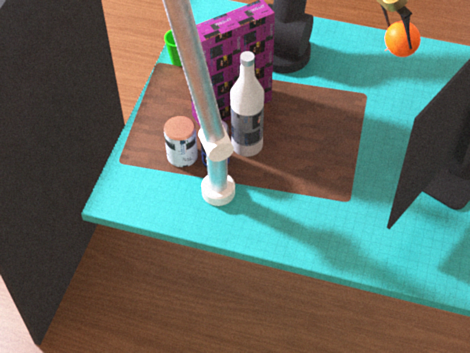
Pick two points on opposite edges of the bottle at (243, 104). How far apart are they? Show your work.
Real size ≈ 7.3 cm
Edge pixels: (230, 104), (263, 104)
Size in pixels = 263 − 230 = 33 px
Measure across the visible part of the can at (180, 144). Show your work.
Real size ≈ 12.2 cm
Edge pixels: (178, 116), (182, 166)
Size in pixels = √((182 − 178)² + (166 − 116)²) = 50 px
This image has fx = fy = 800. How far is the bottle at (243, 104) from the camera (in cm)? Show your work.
Distance from the camera = focal length × real size / size in pixels = 800 × 7.3 / 33 = 177.0 cm
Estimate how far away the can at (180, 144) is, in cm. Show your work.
Distance from the camera = focal length × real size / size in pixels = 800 × 12.2 / 50 = 195.2 cm
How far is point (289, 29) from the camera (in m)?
2.012
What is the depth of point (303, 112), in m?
2.022
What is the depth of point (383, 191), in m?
1.872
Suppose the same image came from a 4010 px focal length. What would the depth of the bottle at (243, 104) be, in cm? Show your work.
Distance from the camera = focal length × real size / size in pixels = 4010 × 7.3 / 33 = 887.1 cm
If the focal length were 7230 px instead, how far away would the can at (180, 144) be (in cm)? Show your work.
Distance from the camera = focal length × real size / size in pixels = 7230 × 12.2 / 50 = 1764.1 cm
